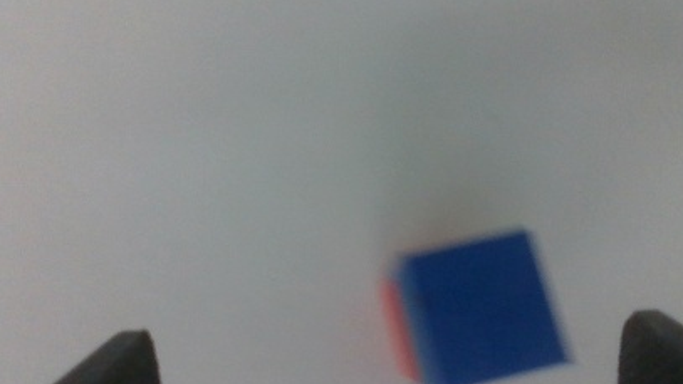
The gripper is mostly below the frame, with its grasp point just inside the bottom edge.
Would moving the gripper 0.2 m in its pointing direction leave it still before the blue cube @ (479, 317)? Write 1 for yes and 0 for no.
0
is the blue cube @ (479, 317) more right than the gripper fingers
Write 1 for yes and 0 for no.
1
